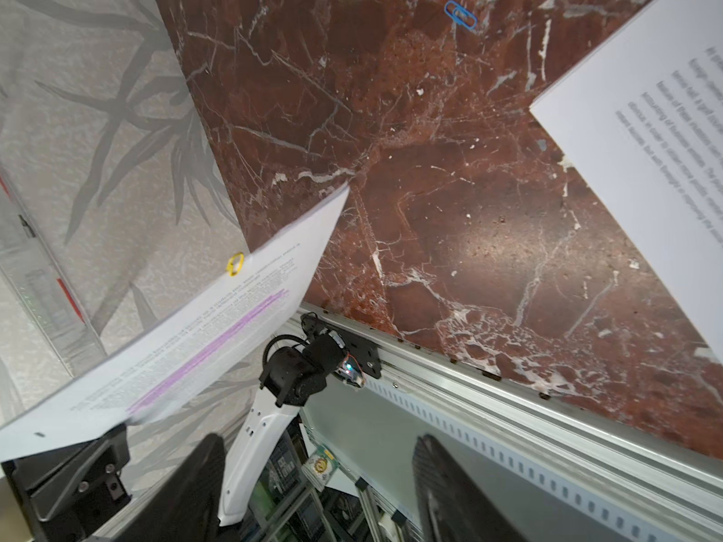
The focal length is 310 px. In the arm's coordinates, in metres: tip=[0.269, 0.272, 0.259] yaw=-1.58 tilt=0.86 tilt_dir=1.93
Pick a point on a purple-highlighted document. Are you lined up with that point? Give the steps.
Purple-highlighted document: pixel (194, 347)
Where the gripper would land if lowered vertically: (574, 179)
Error right in the image ≈ -0.099 m
Error up in the image ≈ -0.047 m
Image right, in the arm's axes = (cos(yaw), sin(yaw)) = (cos(-1.58), sin(-1.58)) = (-0.009, -1.000)
Image up, in the arm's axes = (-sin(yaw), cos(yaw)) = (1.000, -0.009)
Move = error right * image right + error up * image up = -0.099 * (-0.009, -1.000) + (-0.047) * (1.000, -0.009) = (-0.046, 0.099) m
Goal = tip + move = (0.269, 0.272) + (-0.046, 0.099) = (0.223, 0.371) m
Length of the move = sqrt((-0.046)^2 + 0.099^2) = 0.109 m
Lined up (within 0.02 m)? 0.109 >= 0.02, so no
